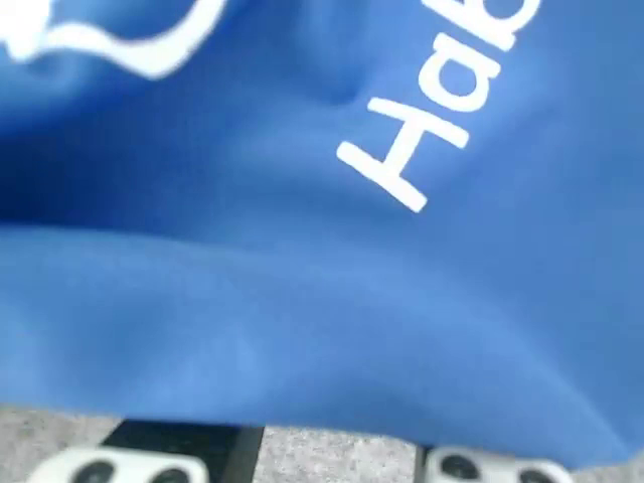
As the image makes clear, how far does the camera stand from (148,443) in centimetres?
7.9

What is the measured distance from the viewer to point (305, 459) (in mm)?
144

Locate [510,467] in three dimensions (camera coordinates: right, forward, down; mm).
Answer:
(29, 75, 37)

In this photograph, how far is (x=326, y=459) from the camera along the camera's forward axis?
14.4 centimetres

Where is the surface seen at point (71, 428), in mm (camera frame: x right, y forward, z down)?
(-79, 138, 57)

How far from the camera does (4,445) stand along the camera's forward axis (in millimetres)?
142

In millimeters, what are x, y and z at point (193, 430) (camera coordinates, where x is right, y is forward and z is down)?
(-26, 85, 35)

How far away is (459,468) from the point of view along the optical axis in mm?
76

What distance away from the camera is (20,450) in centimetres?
14.3

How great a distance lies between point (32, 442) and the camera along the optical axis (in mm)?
141

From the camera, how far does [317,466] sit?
0.145 meters

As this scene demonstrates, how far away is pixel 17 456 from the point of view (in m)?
0.145
